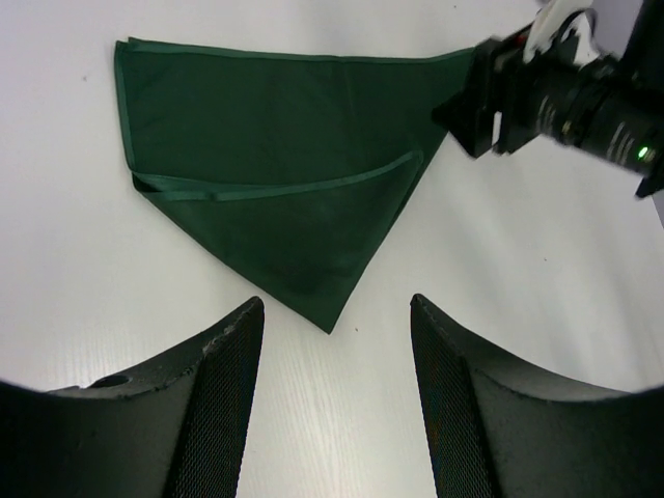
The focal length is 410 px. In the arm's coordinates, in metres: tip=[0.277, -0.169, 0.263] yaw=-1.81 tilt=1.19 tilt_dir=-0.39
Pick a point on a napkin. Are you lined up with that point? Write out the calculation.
Napkin: at (280, 135)
Going straight down, the gripper lands at: (240, 342)
Offset right in the picture ≈ 0.029 m
Offset up in the picture ≈ 0.220 m
Picture right, in the arm's axes = (cos(yaw), sin(yaw)) = (cos(-1.81), sin(-1.81)) = (-0.237, -0.972)
Picture up, in the arm's axes = (-sin(yaw), cos(yaw)) = (0.972, -0.237)
Move = offset right · picture right + offset up · picture up = 0.029 · (-0.237, -0.972) + 0.220 · (0.972, -0.237) = (0.207, -0.080) m
Goal = tip + move = (0.277, -0.169) + (0.207, -0.080) = (0.484, -0.249) m
Distance to move = √(0.207² + (-0.080)²) = 0.222 m
Lined up (within 0.02 m)? 0.222 ≥ 0.02, so no
